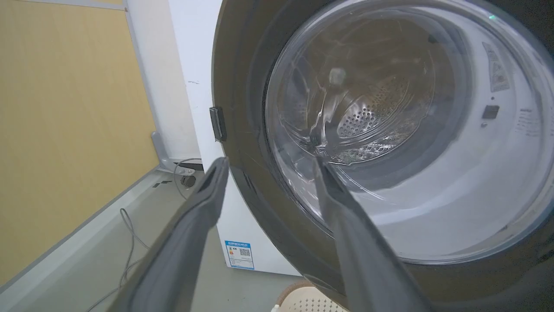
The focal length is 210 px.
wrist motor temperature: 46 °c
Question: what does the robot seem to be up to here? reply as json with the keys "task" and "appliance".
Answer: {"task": "working at the door of a laundry appliance", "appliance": "washing machine"}

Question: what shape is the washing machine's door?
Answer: the door is round.

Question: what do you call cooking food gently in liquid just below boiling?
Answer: simmering

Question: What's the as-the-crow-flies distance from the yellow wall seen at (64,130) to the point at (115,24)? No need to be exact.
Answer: 42 cm

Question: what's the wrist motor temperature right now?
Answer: the wrist motor is at 46 °c.

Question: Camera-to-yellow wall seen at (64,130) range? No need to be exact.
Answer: 64 cm

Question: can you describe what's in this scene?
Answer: a white front-loading washing machine fills the right side, with its big door and metal drum in view. two dark gripper fingers reach in from the bottom. on the left there's a yellowish panel, a greyish floor and some loose cables.

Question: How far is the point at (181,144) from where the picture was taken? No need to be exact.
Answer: 108 cm

